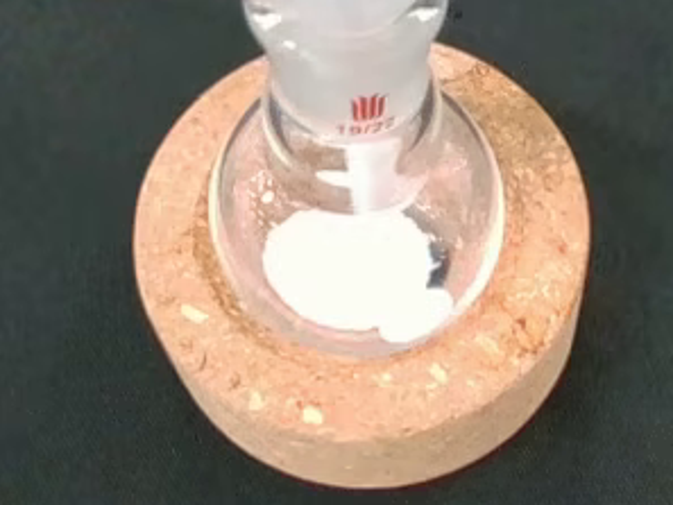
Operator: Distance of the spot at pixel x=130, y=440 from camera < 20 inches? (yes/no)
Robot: Yes
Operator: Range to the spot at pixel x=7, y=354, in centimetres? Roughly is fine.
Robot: 26 centimetres or so.
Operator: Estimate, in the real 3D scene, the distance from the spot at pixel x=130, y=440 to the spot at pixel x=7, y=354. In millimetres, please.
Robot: About 29 millimetres apart.
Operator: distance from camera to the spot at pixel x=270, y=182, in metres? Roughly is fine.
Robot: Maybe 0.22 metres.
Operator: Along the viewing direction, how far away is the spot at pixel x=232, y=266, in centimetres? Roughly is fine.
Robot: Roughly 23 centimetres.
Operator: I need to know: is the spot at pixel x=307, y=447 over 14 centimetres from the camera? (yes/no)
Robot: Yes
